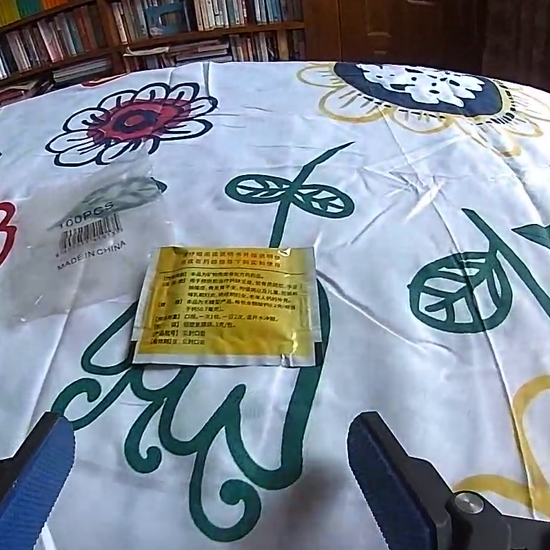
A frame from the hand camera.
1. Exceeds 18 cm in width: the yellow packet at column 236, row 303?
No.
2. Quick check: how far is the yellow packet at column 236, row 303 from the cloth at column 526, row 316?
12.4 cm.
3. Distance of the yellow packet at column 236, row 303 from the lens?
16.7 cm.
